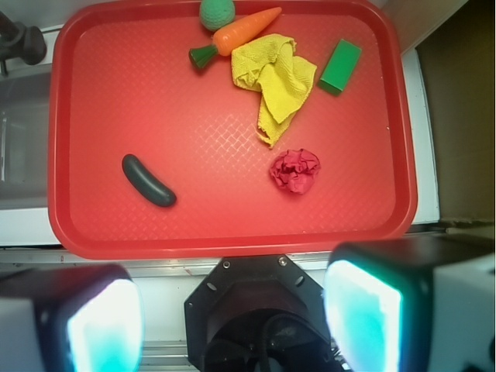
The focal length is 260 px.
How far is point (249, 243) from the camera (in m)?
0.272
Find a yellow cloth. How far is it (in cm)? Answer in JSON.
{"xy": [276, 77], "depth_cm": 27.5}
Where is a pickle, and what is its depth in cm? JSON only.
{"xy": [148, 180], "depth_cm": 26.2}
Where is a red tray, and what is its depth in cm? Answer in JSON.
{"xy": [232, 225], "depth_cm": 28.3}
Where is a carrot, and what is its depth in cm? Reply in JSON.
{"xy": [236, 36], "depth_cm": 27.2}
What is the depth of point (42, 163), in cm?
29.1
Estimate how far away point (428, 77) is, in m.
0.293
